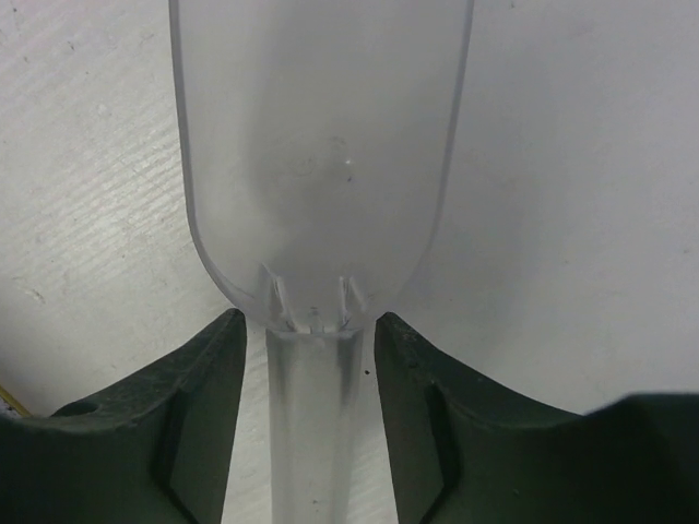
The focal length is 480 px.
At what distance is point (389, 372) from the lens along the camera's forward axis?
12.3 cm

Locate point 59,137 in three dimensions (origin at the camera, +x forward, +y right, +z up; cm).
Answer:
(13.5, -8.7, 3.7)

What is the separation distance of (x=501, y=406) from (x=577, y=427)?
3.5cm

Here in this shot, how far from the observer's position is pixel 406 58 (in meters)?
0.136

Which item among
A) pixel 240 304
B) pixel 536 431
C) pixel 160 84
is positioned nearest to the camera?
pixel 536 431

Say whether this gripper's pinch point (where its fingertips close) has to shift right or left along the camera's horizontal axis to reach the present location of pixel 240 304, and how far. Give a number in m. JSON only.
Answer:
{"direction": "left", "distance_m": 0.023}

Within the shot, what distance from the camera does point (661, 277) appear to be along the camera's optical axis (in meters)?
0.163

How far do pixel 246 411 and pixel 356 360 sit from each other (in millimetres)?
44

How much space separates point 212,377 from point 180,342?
65mm

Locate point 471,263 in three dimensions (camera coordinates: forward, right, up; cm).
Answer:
(15.7, 3.9, 0.0)

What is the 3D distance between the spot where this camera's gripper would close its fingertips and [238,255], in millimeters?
30

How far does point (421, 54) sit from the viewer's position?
13.6cm

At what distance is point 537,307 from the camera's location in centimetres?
16.3

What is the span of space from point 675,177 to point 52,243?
197 mm

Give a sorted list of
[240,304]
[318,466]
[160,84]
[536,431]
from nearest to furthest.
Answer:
1. [536,431]
2. [160,84]
3. [240,304]
4. [318,466]

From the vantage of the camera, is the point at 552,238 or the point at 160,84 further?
the point at 552,238

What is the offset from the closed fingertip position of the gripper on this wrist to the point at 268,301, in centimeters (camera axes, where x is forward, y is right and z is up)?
(0.5, -1.4, 0.5)

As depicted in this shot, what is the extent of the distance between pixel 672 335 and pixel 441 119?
0.367ft

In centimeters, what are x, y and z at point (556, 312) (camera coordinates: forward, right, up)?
(16.4, 6.9, -1.7)

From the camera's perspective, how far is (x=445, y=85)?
5.49 inches

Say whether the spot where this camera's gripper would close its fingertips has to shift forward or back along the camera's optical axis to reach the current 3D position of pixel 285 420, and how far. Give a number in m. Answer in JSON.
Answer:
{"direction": "forward", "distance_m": 0.020}

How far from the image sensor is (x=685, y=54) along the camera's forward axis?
0.142 m

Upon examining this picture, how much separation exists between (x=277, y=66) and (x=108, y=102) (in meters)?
0.051

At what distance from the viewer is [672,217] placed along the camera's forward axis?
15.7 centimetres

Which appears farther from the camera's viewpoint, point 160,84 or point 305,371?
point 305,371

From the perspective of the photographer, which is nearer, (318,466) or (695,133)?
(695,133)

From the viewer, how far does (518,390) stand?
6.77 inches
